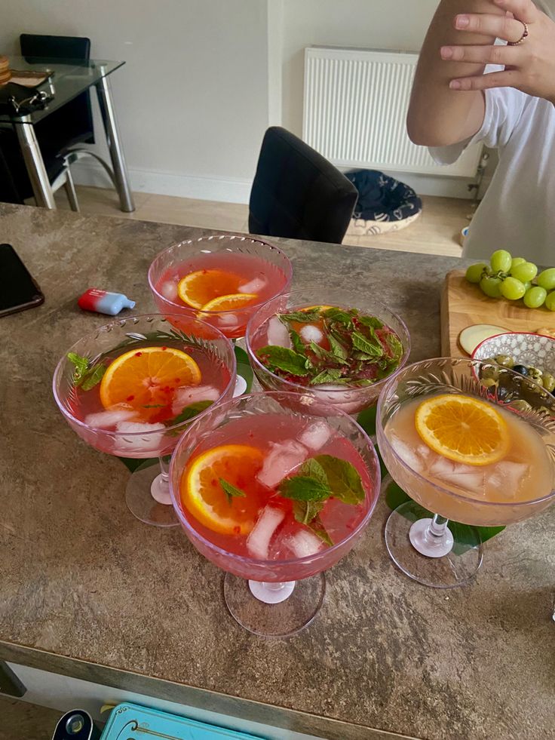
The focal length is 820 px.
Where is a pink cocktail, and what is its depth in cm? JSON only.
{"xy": [274, 501], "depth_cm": 47.5}
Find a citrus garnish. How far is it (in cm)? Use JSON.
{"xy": [148, 379], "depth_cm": 55.4}
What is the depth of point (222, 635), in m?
0.493
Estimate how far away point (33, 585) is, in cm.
51.3
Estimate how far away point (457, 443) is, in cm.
50.8
